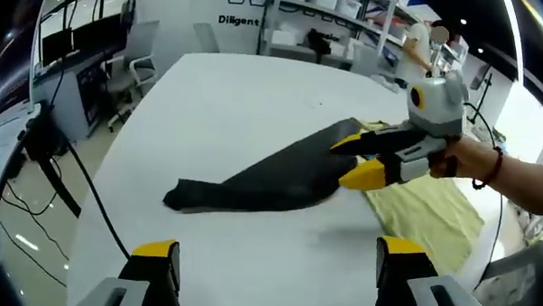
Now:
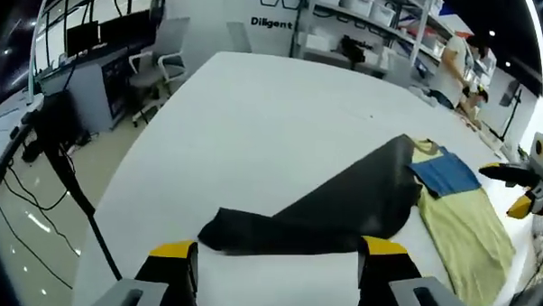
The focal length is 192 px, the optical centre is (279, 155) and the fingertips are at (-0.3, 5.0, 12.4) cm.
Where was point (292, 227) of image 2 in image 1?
[237, 191]
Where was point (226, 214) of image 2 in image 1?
[184, 183]
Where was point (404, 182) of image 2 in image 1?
[342, 156]
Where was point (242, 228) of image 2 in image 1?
[195, 192]
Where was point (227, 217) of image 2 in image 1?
[185, 185]
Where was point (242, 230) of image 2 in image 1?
[196, 193]
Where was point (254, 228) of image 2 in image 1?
[207, 194]
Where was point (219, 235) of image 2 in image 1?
[179, 198]
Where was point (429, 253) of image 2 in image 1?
[366, 215]
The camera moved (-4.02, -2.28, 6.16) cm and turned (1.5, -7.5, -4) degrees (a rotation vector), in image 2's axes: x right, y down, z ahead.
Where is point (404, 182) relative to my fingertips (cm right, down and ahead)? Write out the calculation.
In image 1: (342, 156)
Lens distortion: too large to triangulate
Depth: about 25.3 cm
Right of the camera: about 19.7 cm
Down from the camera: about 4.2 cm
From the fingertips = (right, down, depth) - fingertips = (19.7, 4.2, 25.3) - (-0.3, 5.0, 12.4) = (20.0, -0.8, 12.9) cm
Between the fingers? no
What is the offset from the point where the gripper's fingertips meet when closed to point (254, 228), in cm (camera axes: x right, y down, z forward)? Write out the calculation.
In image 1: (207, 194)
Lens distortion: too large to triangulate
Depth: about 16.3 cm
Right of the camera: about -2.2 cm
Down from the camera: about 6.6 cm
From the fingertips = (right, down, depth) - fingertips = (-2.2, 6.6, 16.3) - (-0.3, 5.0, 12.4) = (-1.9, 1.6, 3.9) cm
Between the fingers? no
